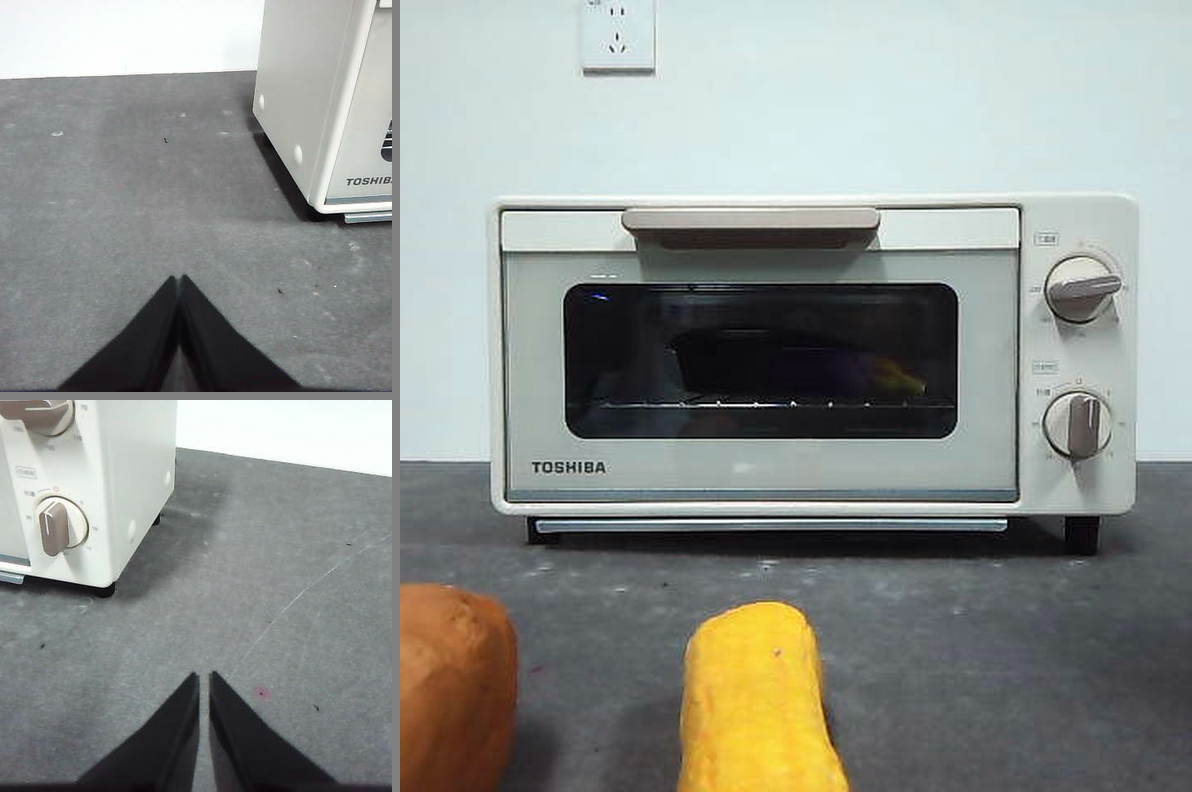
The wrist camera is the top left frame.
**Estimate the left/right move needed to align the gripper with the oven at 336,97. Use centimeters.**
About 10.6 centimeters right, I think.

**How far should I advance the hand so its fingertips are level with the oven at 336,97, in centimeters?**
15.6 centimeters forward.

